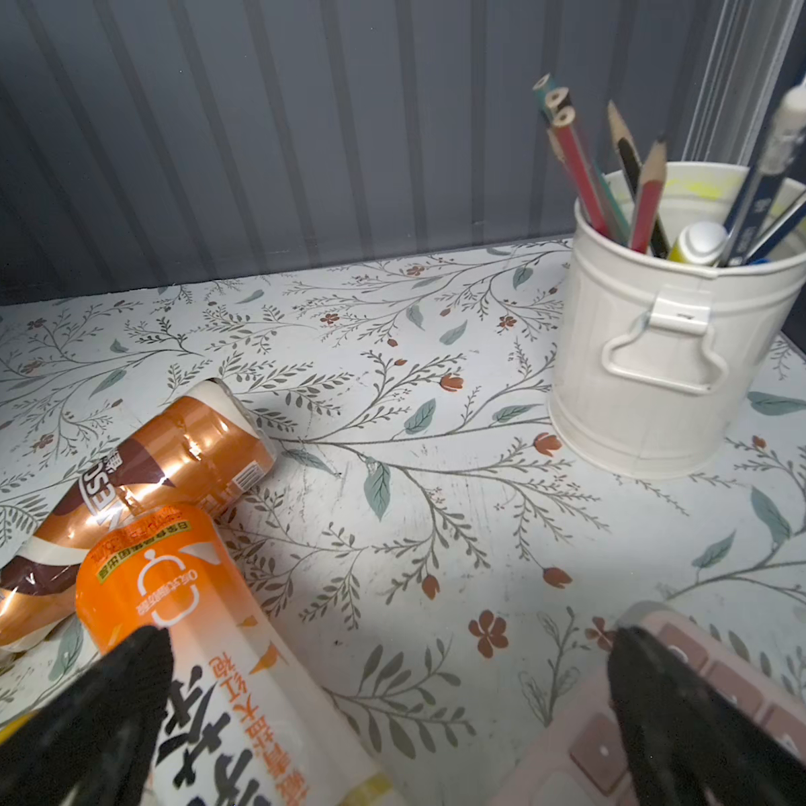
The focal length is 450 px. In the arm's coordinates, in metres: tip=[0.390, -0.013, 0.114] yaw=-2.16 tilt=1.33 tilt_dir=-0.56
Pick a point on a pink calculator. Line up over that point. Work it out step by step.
Pink calculator: at (573, 770)
Going straight down, the gripper lands at: (419, 780)
Gap right in the image ≈ 0.051 m
Gap up in the image ≈ -0.002 m
Image right, in the arm's axes = (cos(yaw), sin(yaw)) = (cos(-2.16), sin(-2.16)) = (-0.556, -0.831)
Image up, in the arm's axes = (-sin(yaw), cos(yaw)) = (0.831, -0.556)
Move = gap right × image right + gap up × image up = 0.051 × (-0.556, -0.831) + (-0.002) × (0.831, -0.556) = (-0.030, -0.041) m
Goal = tip + move = (0.390, -0.013) + (-0.030, -0.041) = (0.360, -0.054) m
Length of the move = √((-0.030)² + (-0.041)²) = 0.051 m
Lined up before moving (within 0.02 m)? 0.051 ≥ 0.02, so no
